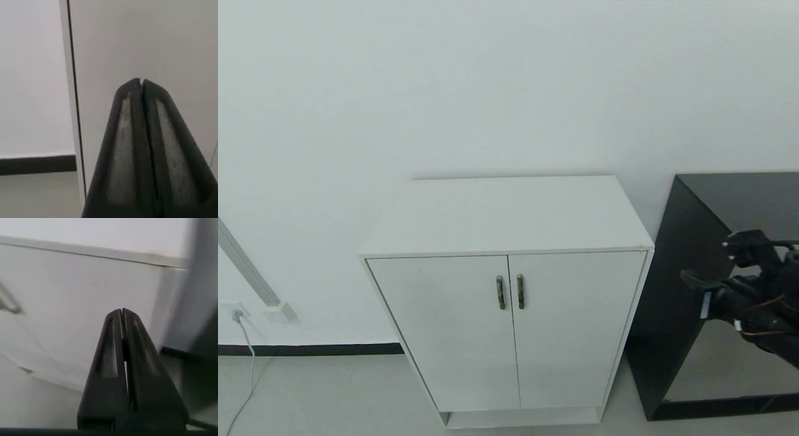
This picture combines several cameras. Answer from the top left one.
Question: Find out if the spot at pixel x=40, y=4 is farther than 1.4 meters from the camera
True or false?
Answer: false

